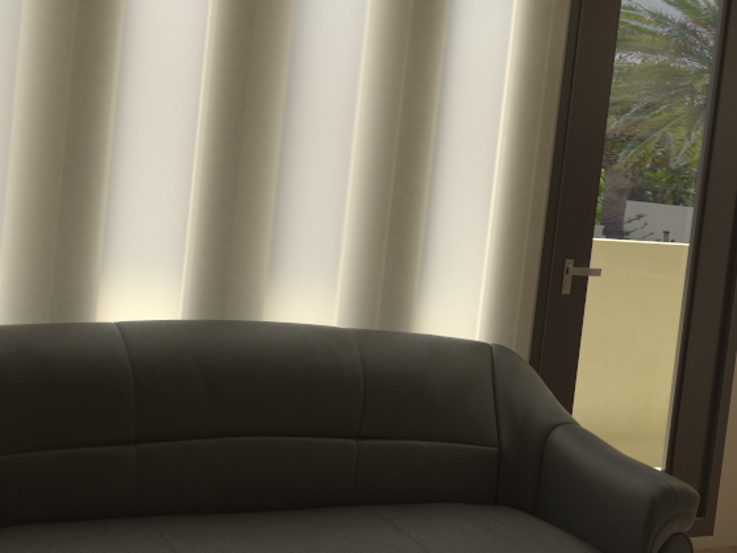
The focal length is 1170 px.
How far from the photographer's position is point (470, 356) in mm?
3799

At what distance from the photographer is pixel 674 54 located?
14.6 ft

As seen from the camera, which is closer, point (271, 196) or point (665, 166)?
point (271, 196)

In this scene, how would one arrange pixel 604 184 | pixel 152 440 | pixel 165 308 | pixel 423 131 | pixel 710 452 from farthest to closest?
pixel 710 452 → pixel 604 184 → pixel 423 131 → pixel 165 308 → pixel 152 440

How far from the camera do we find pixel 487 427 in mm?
3724

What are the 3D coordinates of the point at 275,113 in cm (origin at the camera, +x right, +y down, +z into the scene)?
(-30, -52, 369)

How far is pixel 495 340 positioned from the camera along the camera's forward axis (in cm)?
419

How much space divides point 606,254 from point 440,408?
1165 millimetres

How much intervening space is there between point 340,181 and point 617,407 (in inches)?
60.7

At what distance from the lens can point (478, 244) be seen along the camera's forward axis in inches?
161

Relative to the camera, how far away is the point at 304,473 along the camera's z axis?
11.2 feet

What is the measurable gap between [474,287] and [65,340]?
59.7 inches

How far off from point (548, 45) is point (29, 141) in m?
1.83

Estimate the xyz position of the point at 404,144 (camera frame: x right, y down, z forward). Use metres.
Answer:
(0.12, -0.45, 3.91)

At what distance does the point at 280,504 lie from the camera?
3.41 metres

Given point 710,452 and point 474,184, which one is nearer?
point 474,184

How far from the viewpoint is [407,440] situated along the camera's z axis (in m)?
3.59

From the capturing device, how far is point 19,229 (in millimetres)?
3403

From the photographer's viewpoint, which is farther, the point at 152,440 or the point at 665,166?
the point at 665,166

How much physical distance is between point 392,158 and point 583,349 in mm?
1146

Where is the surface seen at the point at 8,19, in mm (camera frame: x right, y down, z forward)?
(-1027, -734, 3296)

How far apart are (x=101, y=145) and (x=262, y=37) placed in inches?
24.0

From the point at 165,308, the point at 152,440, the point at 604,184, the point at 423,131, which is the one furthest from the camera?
the point at 604,184
